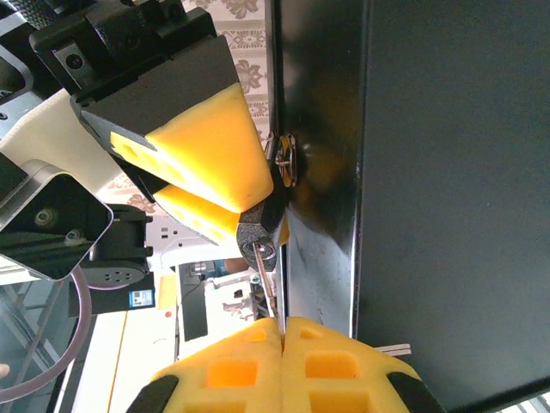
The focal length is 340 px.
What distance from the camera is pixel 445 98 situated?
0.087m

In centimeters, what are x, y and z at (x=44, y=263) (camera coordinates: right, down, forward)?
(-10.3, 2.5, 14.6)

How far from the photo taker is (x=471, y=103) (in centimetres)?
9.0

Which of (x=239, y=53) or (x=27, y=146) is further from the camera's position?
(x=239, y=53)

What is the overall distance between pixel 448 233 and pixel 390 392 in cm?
6.3

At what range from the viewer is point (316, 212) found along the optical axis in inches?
4.61

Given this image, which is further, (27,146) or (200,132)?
(27,146)

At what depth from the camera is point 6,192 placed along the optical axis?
0.132 metres

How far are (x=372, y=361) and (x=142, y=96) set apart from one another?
0.105 m

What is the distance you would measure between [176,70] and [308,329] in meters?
0.097

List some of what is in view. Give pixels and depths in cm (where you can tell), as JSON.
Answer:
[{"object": "key", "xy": [266, 292]}, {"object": "padlock", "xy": [256, 234], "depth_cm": 10.6}]

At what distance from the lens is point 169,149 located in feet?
0.333

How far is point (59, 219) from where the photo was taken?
0.147 metres

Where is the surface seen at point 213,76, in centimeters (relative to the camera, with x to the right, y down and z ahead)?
(-2.2, -4.4, 11.3)

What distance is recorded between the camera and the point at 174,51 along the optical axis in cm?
13.9

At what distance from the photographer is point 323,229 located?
0.375 feet

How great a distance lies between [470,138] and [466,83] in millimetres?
16

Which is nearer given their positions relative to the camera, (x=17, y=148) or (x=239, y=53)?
(x=17, y=148)
